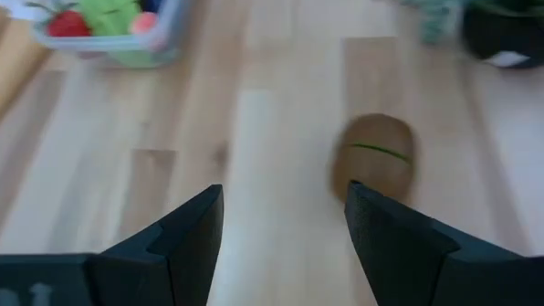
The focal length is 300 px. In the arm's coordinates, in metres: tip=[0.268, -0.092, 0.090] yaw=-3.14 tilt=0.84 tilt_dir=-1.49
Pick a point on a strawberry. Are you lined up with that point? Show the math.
Strawberry: pixel (66, 23)
Spot straight below the gripper: (284, 244)
Error right in the picture: about -0.170 m
Error up in the picture: about 0.165 m
Picture right, in the arm's axes = (cos(yaw), sin(yaw)) = (cos(-3.14), sin(-3.14)) = (-1.000, -0.002)
Picture up, in the arm's axes = (-sin(yaw), cos(yaw)) = (0.002, -1.000)
Move = error right * picture right + error up * picture up = -0.170 * (-1.000, -0.002) + 0.165 * (0.002, -1.000) = (0.170, -0.165) m
Goal = tip + move = (0.268, -0.092) + (0.170, -0.165) = (0.438, -0.257) m
Distance to move = sqrt(0.170^2 + (-0.165)^2) = 0.237 m
Lined up (within 0.02 m)? 0.237 >= 0.02, so no
